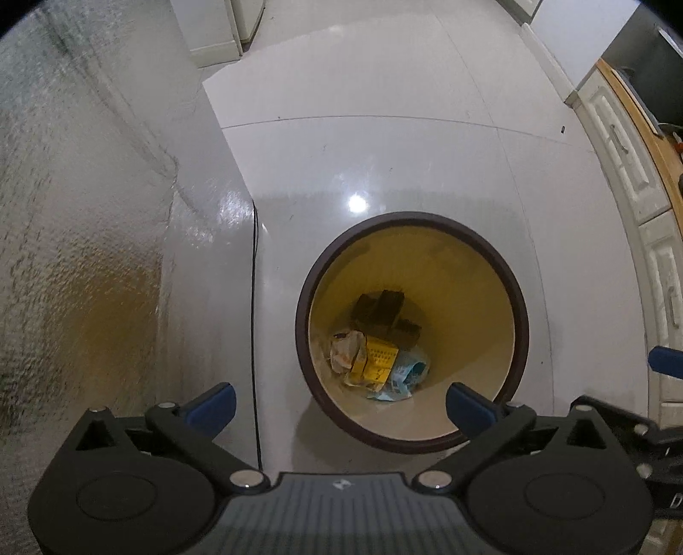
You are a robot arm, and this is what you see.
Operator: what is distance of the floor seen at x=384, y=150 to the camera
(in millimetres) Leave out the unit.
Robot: 634
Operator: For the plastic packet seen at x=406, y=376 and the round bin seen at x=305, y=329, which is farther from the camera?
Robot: plastic packet
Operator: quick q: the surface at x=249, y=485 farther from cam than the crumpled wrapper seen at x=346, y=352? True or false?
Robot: False
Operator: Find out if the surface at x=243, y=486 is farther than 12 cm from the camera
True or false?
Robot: False
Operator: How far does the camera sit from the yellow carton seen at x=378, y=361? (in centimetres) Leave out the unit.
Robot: 50.3
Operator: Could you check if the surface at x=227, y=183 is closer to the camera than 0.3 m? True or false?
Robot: False
